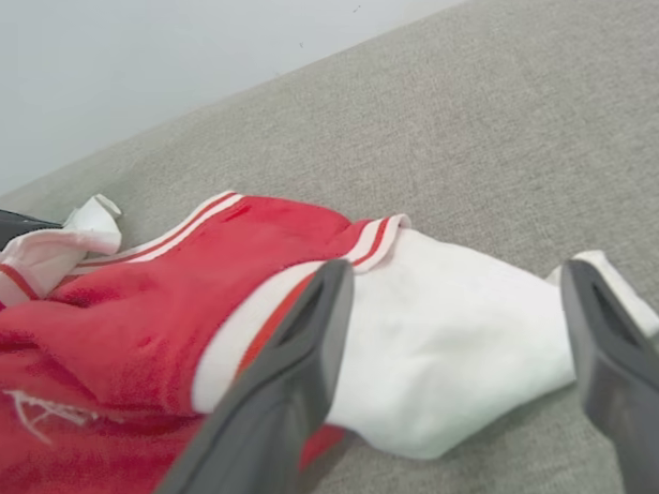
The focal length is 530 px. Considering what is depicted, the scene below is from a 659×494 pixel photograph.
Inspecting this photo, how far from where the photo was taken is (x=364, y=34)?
54.7 centimetres

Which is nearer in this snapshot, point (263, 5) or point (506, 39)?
point (506, 39)

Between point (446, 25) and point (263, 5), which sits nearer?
point (446, 25)

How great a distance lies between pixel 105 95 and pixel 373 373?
565 millimetres

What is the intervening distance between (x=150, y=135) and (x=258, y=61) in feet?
0.645

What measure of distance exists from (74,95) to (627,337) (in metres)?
0.641

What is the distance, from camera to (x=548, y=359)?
0.420 ft

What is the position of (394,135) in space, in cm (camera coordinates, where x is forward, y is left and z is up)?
(24.7, -3.1, 5.3)

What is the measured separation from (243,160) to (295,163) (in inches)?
1.59

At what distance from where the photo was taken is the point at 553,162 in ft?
0.608

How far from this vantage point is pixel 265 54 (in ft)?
1.870

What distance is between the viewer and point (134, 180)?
0.352 meters

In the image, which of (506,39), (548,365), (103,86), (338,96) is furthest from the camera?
(103,86)

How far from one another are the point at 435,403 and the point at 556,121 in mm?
133

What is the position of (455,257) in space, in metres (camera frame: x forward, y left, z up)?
(0.161, -0.039, -0.003)

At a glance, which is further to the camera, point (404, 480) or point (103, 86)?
point (103, 86)

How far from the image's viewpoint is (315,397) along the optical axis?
0.281 ft

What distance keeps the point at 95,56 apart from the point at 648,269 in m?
0.583

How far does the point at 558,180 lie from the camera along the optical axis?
0.584 feet

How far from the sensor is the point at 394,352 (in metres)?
0.137

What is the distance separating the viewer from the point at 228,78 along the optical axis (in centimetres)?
58.9

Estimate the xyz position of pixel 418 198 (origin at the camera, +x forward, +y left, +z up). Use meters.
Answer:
(0.205, -0.035, 0.019)

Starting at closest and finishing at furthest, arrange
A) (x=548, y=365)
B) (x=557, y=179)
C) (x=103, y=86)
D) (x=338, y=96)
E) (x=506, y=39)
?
1. (x=548, y=365)
2. (x=557, y=179)
3. (x=506, y=39)
4. (x=338, y=96)
5. (x=103, y=86)
